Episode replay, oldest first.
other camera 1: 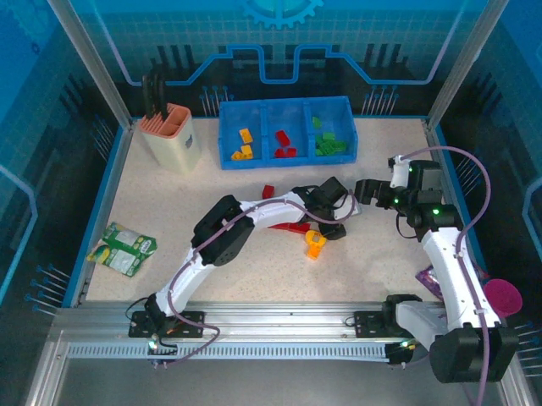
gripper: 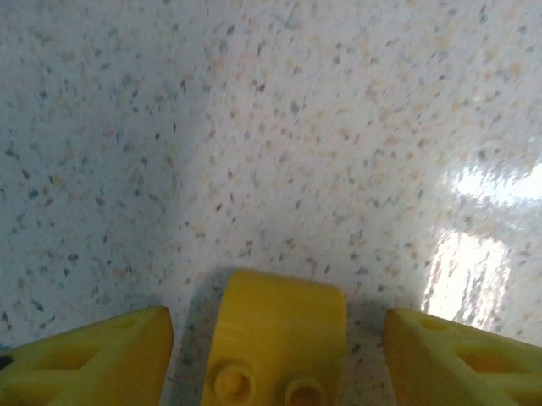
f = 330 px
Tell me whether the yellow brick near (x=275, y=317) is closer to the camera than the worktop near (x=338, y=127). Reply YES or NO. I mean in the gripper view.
YES
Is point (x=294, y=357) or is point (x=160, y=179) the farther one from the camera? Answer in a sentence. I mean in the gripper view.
Checking point (x=294, y=357) against point (x=160, y=179), the farther from the camera turns out to be point (x=160, y=179).
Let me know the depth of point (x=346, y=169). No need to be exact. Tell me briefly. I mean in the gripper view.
Point (x=346, y=169) appears at a camera distance of 4 in.
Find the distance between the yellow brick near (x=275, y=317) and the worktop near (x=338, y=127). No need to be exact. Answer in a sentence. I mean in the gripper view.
Measured point to point, the yellow brick near (x=275, y=317) and the worktop near (x=338, y=127) are 2 in apart.
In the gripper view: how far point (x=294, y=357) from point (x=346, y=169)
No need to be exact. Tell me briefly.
Point (x=294, y=357) and point (x=346, y=169) are 2 in apart.
